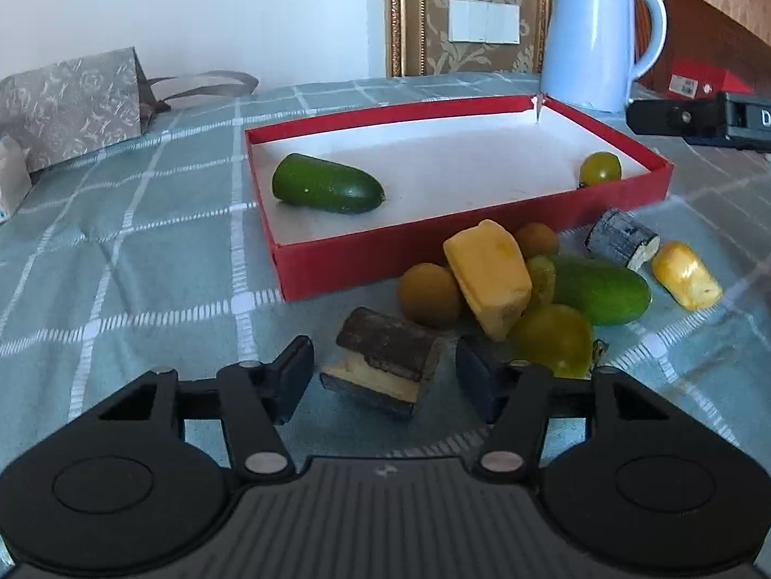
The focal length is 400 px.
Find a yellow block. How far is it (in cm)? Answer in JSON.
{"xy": [488, 274], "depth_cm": 16.2}
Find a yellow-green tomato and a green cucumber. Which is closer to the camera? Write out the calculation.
Yellow-green tomato: at (553, 339), depth ≈ 14.0 cm
Green cucumber: at (327, 183), depth ≈ 24.2 cm
Comparison: 14.0 < 24.2
Closer: yellow-green tomato
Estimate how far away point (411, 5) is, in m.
0.644
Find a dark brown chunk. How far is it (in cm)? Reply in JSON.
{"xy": [384, 358], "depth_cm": 12.9}
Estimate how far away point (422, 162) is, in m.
0.324
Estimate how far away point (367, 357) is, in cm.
13.0
